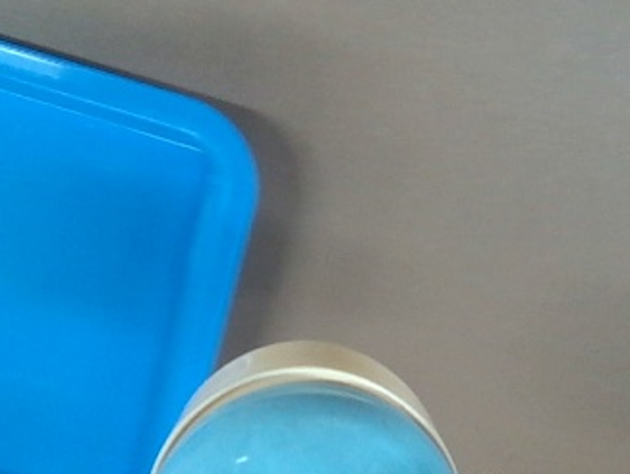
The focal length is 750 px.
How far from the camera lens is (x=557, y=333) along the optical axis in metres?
0.338

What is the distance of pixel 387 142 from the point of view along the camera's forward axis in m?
0.327

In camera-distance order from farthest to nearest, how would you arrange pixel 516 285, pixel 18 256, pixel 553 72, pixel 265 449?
pixel 18 256 → pixel 516 285 → pixel 553 72 → pixel 265 449

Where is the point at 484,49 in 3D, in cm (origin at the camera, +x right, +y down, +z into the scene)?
(7.2, -7.9, 31.3)

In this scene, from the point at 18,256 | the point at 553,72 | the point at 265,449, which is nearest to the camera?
the point at 265,449

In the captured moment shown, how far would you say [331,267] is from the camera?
34.4cm

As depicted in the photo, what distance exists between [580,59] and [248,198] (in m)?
0.151

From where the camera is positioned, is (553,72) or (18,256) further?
(18,256)

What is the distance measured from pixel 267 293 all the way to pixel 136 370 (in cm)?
7.6

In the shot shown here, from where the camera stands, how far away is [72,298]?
35.9cm

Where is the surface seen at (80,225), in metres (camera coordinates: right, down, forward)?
(-0.107, -0.005, 0.350)

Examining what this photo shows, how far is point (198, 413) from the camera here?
13.7 centimetres

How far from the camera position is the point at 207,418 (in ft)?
0.433

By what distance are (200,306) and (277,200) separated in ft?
0.192

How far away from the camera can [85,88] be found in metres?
0.303

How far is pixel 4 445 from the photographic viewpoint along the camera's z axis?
0.384m

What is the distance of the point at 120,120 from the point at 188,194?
43 millimetres

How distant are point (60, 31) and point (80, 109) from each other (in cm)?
3.4

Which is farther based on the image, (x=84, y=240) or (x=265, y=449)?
(x=84, y=240)

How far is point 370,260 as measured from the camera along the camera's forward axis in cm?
34.1

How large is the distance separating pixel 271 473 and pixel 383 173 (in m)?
0.224

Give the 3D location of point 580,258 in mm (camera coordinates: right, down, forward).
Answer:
(119, 10, 329)
